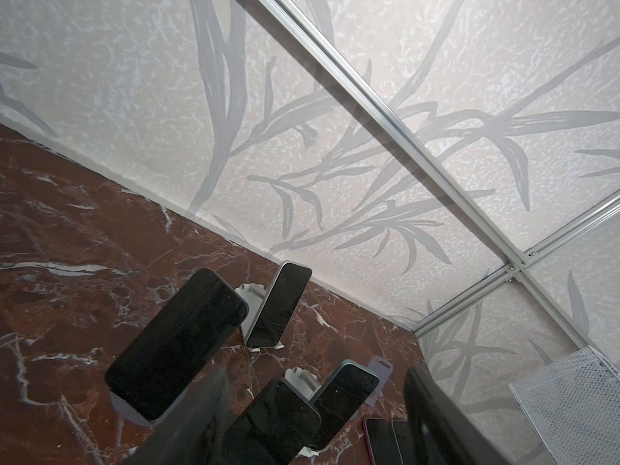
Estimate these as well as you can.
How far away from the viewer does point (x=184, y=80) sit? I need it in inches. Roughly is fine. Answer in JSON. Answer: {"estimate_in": 17}
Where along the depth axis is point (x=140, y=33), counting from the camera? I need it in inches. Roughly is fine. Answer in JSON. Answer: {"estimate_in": 16}
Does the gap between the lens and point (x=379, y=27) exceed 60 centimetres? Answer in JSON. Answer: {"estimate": false}
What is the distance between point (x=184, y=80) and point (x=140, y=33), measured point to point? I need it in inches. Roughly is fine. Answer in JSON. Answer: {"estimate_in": 3}
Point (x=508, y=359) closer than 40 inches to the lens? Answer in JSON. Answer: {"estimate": true}
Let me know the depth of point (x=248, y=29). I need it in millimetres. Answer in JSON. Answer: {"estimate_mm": 409}
